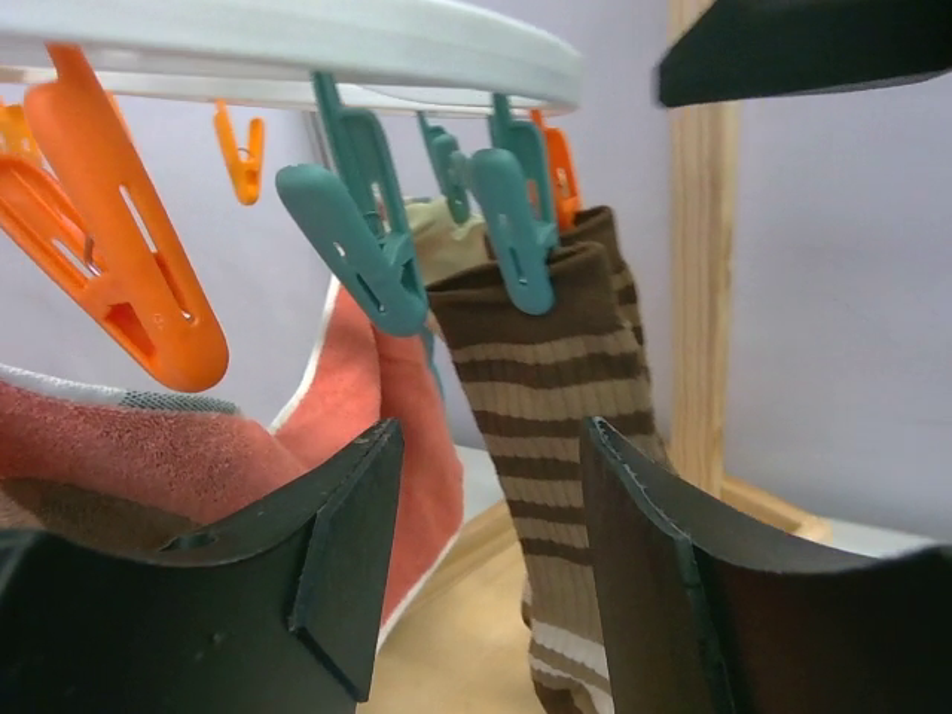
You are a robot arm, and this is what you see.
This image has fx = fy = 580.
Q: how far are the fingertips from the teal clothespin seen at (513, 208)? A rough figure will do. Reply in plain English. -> The straight-line distance between the gripper tips and the teal clothespin seen at (513, 208) is 3 inches.
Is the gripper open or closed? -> The gripper is open, with a gap between its two fingers.
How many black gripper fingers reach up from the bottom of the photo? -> Two
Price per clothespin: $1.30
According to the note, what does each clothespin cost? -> $1.30
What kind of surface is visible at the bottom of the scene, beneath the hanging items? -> There is a light tan, wood-colored surface below the hanging items.
